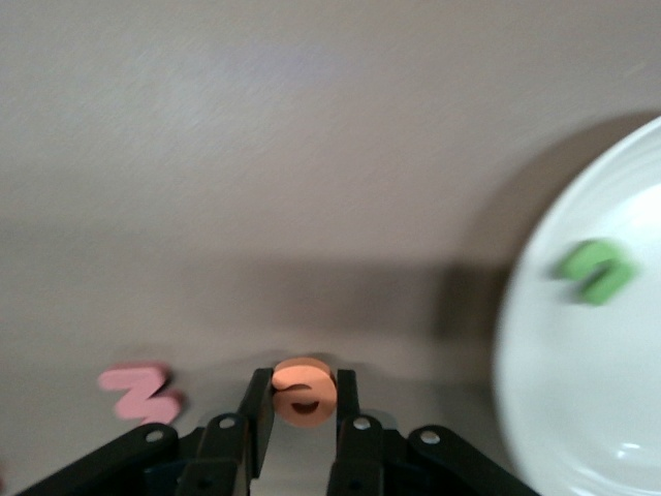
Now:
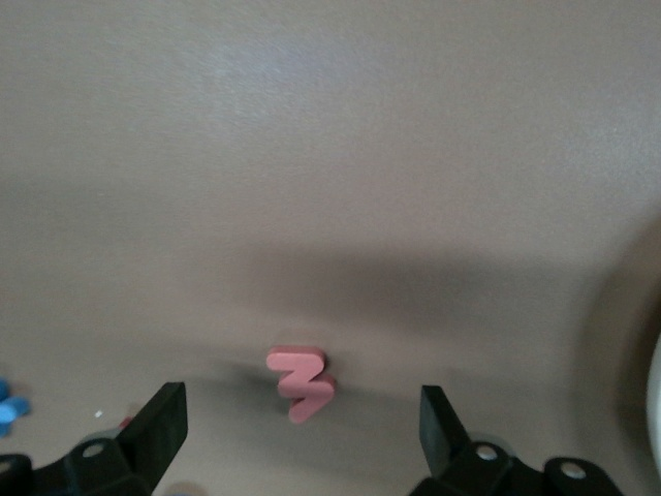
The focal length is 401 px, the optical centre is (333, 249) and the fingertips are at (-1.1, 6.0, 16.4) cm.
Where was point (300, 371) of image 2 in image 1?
[138, 389]
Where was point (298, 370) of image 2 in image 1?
[136, 387]
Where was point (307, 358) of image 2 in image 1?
[142, 373]
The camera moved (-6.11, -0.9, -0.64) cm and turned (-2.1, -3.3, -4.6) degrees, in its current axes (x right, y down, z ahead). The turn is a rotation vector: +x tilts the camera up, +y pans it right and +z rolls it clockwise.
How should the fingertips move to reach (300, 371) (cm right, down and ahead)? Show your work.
In image 1: (138, 389)
Lens distortion: small
With the camera's turn undone = (138, 389) rotated by (2.1, 3.3, 4.6) degrees = (158, 355)
Disparity in x = 158 - 300 = -142 px
Pixels from centre = 158 - 333 = -175 px
Depth = (focal length * move right - pixels from centre * move ahead) / disparity = (401 * (-6.11) - (-175) * (-0.64)) / (-142) = (-2450.11 - 112) / (-142) = -2562.11 / (-142) = 18.0 cm
Right of the camera = (x - centre x) * depth / focal length = (300 - 333) * 18.0 / 401 = -1.5 cm
Down from the camera = (y - centre y) * depth / focal length = (371 - 249) * 18.0 / 401 = 5.5 cm
Offset = (right, down, depth) - fingertips = (-1.5, 5.5, 18.0) - (-1.1, 6.0, 16.4) = (-0.4, -0.5, 1.6) cm
Between the fingers? no
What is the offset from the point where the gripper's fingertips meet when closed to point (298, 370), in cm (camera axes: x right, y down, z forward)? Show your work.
In image 1: (136, 387)
Lens distortion: small
With the camera's turn undone = (136, 387) rotated by (2.1, 3.3, 4.6) degrees = (156, 353)
Disparity in x = 156 - 298 = -142 px
Pixels from centre = 156 - 333 = -177 px
Depth = (focal length * move right - pixels from centre * move ahead) / disparity = (401 * (-6.11) - (-177) * (-0.64)) / (-142) = (-2450.11 - 113.28) / (-142) = -2563.39 / (-142) = 18.1 cm
Right of the camera = (x - centre x) * depth / focal length = (298 - 333) * 18.1 / 401 = -1.6 cm
Down from the camera = (y - centre y) * depth / focal length = (370 - 249) * 18.1 / 401 = 5.5 cm
Offset = (right, down, depth) - fingertips = (-1.6, 5.5, 18.1) - (-1.1, 6.0, 16.4) = (-0.5, -0.5, 1.7) cm
Between the fingers? no
